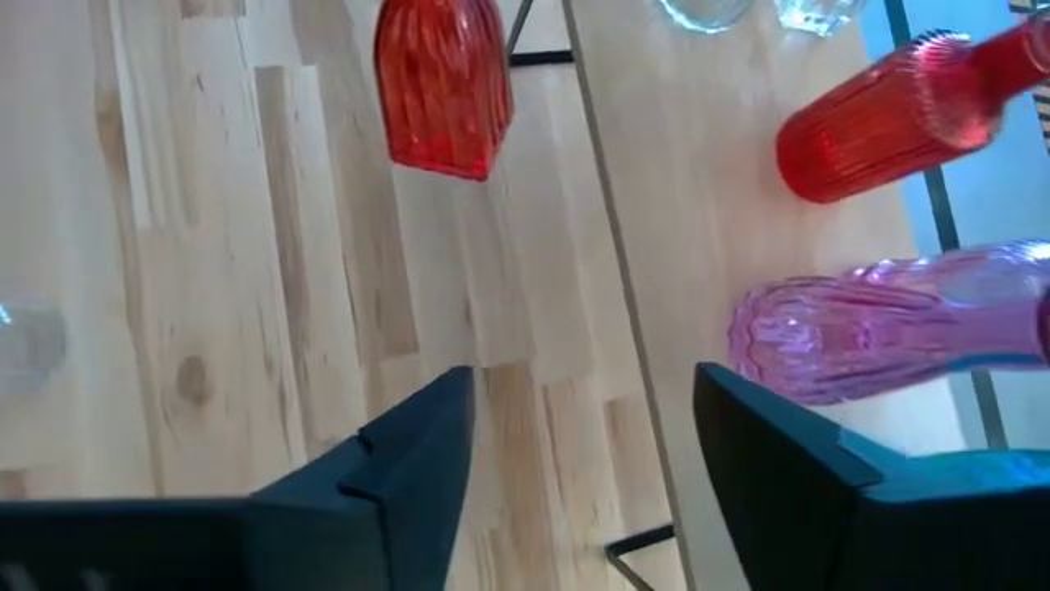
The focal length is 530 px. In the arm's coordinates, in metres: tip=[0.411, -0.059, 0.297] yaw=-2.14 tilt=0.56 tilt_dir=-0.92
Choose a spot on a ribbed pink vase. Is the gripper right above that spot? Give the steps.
Ribbed pink vase: pixel (855, 335)
Going straight down, the gripper lands at: (464, 381)
Gap right in the picture ≈ 0.158 m
Gap up in the picture ≈ 0.022 m
Picture right, in the arm's axes = (cos(yaw), sin(yaw)) = (cos(-2.14), sin(-2.14)) = (-0.539, -0.842)
Picture up, in the arm's axes = (-sin(yaw), cos(yaw)) = (0.842, -0.539)
Move = gap right × picture right + gap up × picture up = 0.158 × (-0.539, -0.842) + 0.022 × (0.842, -0.539) = (-0.067, -0.145) m
Target = tip + move = (0.411, -0.059) + (-0.067, -0.145) = (0.344, -0.204) m
Length of the move = √((-0.067)² + (-0.145)²) = 0.160 m
Lined up (within 0.02 m)? 0.160 ≥ 0.02, so no
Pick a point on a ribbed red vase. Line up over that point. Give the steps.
Ribbed red vase: pixel (447, 100)
Going straight down, the gripper lands at: (464, 381)
Gap right in the picture ≈ -0.026 m
Gap up in the picture ≈ 0.117 m
Picture right, in the arm's axes = (cos(yaw), sin(yaw)) = (cos(-2.14), sin(-2.14)) = (-0.539, -0.842)
Picture up, in the arm's axes = (-sin(yaw), cos(yaw)) = (0.842, -0.539)
Move = gap right × picture right + gap up × picture up = -0.026 × (-0.539, -0.842) + 0.117 × (0.842, -0.539) = (0.113, -0.041) m
Target = tip + move = (0.411, -0.059) + (0.113, -0.041) = (0.524, -0.100) m
Length of the move = √(0.113² + (-0.041)²) = 0.120 m
Lined up before moving (within 0.02 m)? 0.120 ≥ 0.02, so no
